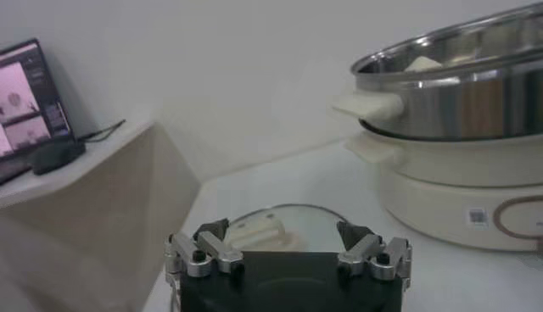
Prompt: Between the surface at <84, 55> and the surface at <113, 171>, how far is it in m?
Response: Approx. 0.307 m

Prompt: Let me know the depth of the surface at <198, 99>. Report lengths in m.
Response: Approx. 0.705 m

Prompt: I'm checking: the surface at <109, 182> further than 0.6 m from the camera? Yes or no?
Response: Yes

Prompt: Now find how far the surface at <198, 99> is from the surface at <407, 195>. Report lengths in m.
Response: Approx. 0.537 m

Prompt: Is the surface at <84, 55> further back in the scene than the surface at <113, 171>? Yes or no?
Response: No

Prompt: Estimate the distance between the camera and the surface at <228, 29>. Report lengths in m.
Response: Approx. 0.644 m

